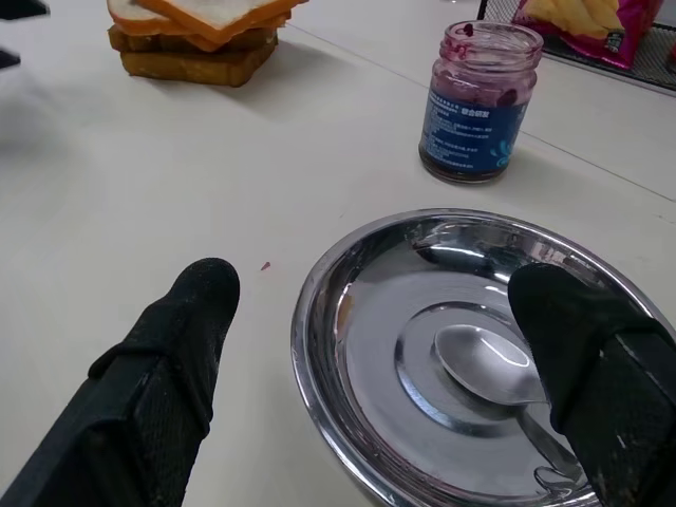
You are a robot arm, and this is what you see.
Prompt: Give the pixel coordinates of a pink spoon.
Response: No pink spoon in view.

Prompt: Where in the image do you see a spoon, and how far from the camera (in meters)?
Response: [496, 370], 0.159 metres

